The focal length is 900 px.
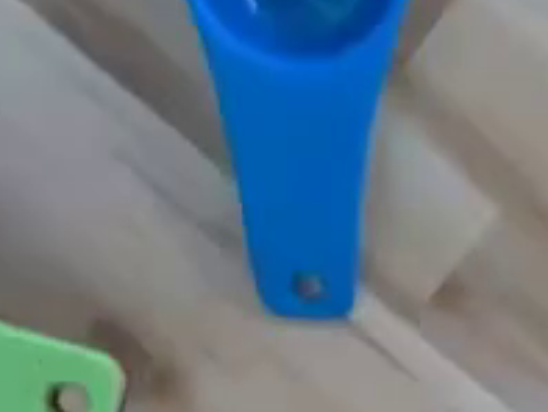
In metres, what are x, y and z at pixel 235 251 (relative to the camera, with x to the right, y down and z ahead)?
(-0.010, 0.014, 0.279)

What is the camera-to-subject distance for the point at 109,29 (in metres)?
0.286

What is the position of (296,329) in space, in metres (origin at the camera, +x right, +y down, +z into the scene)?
(0.008, 0.038, 0.275)

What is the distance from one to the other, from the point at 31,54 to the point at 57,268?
0.064m

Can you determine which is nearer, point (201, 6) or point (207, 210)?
point (201, 6)

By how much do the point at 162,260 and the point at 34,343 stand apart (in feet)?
0.200

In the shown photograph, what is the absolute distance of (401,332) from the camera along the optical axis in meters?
0.268

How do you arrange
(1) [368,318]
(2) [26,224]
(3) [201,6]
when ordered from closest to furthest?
(3) [201,6]
(1) [368,318]
(2) [26,224]

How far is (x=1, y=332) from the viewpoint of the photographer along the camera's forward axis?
0.757 ft

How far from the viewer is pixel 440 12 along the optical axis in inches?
10.39

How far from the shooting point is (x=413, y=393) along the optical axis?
10.53 inches

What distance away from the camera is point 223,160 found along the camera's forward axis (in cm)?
27.9

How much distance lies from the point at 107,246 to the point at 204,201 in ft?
0.109

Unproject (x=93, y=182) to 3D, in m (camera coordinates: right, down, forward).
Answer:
(-0.052, -0.006, 0.288)

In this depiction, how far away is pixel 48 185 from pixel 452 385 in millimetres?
136

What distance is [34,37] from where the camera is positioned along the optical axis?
0.291 m

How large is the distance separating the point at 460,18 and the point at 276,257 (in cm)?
8.7

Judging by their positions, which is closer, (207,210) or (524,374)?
(524,374)

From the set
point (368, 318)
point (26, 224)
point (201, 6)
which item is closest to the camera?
point (201, 6)

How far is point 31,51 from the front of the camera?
0.291m

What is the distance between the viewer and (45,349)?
0.759ft

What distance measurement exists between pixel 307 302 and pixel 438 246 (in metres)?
0.042

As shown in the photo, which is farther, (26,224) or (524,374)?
(26,224)
